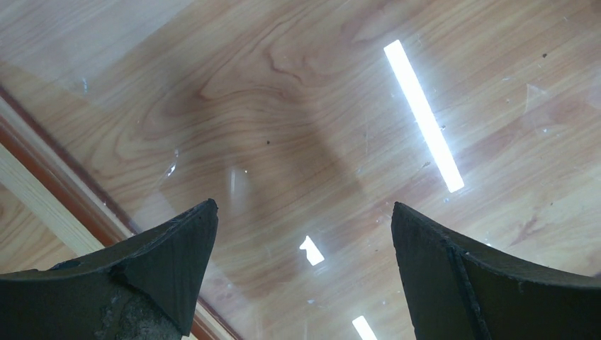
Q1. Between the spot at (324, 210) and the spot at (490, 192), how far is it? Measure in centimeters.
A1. 10.0

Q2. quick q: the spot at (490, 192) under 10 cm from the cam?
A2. no

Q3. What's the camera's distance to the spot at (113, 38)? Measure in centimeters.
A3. 15.0

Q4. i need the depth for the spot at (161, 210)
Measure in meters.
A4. 0.172

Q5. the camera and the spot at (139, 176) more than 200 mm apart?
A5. no

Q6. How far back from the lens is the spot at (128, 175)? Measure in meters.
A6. 0.166

